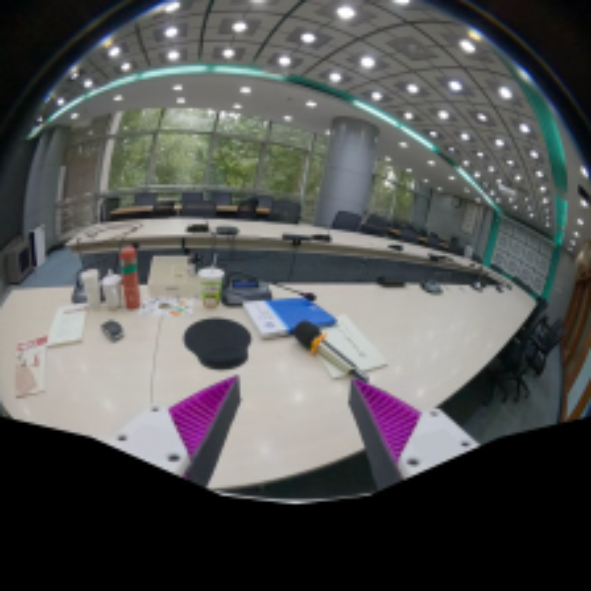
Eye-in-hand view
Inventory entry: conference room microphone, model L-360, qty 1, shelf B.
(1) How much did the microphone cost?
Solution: Can't tell from the photo.
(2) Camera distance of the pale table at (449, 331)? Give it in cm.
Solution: 97.2 cm.
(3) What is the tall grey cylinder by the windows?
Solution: It is a structural column.
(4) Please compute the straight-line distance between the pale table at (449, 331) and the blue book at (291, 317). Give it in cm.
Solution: 82.1 cm.
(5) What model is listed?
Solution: Model L-360.
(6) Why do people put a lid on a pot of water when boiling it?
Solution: The lid traps heat, so the water boils sooner.
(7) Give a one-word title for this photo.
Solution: Boardroom
